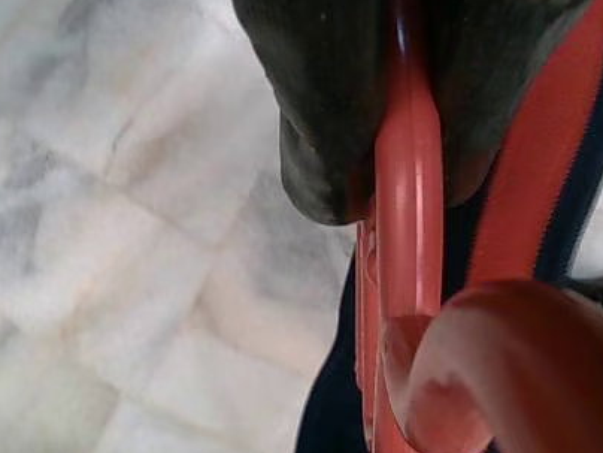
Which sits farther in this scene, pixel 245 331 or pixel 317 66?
pixel 245 331

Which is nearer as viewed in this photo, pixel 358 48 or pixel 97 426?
pixel 358 48

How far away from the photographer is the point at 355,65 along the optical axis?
0.194ft

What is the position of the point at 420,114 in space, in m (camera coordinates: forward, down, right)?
(0.064, -0.012, 0.013)

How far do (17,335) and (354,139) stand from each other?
3.222 feet

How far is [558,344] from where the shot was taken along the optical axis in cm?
4.4

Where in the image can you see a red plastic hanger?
(408, 187)

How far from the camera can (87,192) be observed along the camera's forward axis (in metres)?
0.875

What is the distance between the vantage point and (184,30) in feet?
2.685

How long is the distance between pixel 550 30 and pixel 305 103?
0.084 ft

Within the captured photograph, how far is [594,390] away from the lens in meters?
0.040

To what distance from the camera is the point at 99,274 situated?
2.914ft

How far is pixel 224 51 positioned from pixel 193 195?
0.662ft

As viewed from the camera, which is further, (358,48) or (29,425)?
(29,425)

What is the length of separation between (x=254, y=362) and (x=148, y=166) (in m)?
0.317

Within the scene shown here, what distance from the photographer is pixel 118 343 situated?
0.898m

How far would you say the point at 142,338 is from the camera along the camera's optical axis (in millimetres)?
889

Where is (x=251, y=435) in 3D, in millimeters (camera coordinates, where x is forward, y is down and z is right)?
(879, 307, -72)
